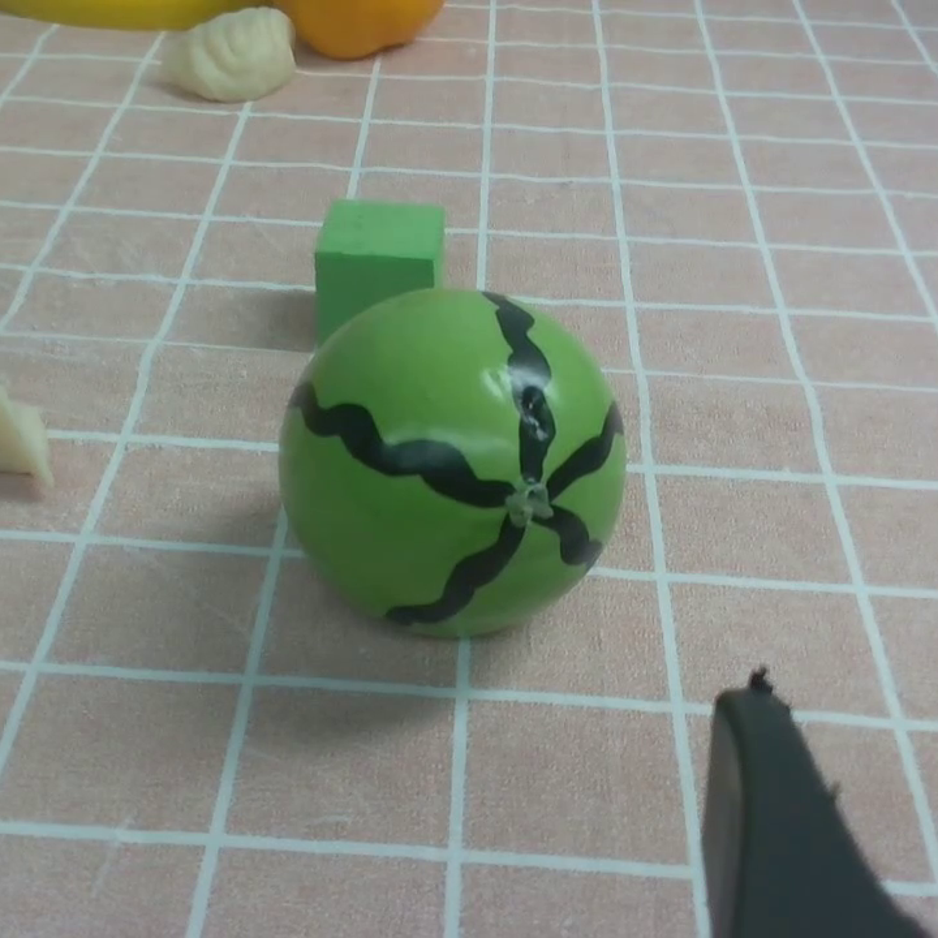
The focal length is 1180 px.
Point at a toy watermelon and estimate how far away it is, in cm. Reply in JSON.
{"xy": [448, 447], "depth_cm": 23.2}
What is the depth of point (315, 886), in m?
0.237
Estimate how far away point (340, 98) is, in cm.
49.6
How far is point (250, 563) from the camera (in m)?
0.302
